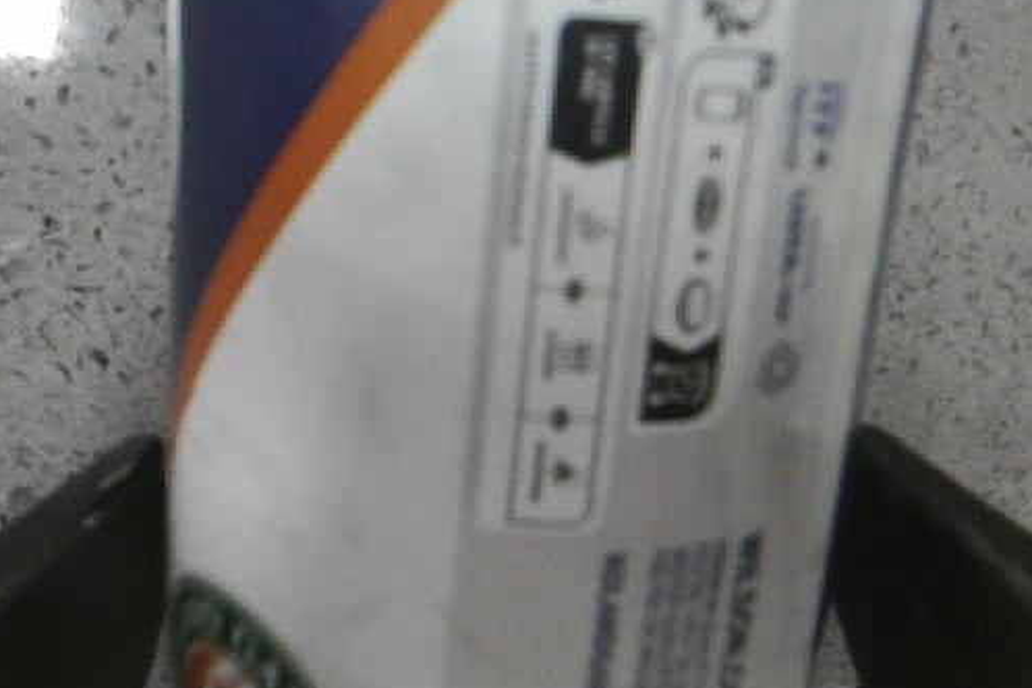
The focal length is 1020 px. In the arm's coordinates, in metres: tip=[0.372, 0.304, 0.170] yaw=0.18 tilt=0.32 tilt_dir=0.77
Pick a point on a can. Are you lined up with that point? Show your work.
Can: at (546, 38)
Where the gripper would land: (527, 511)
Offset right in the picture: about -0.006 m
Offset up in the picture: about 0.053 m
Picture right, in the arm's axes = (cos(yaw), sin(yaw)) = (cos(0.18), sin(0.18)) = (0.984, 0.179)
Picture up, in the arm's axes = (-sin(yaw), cos(yaw)) = (-0.179, 0.984)
Move = offset right * picture right + offset up * picture up = -0.006 * (0.984, 0.179) + 0.053 * (-0.179, 0.984) = (-0.015, 0.051) m
Goal = tip + move = (0.372, 0.304) + (-0.015, 0.051) = (0.357, 0.355) m
Length of the move = sqrt((-0.015)^2 + 0.051^2) = 0.053 m
Lined up (within 0.02 m)? 0.053 >= 0.02, so no
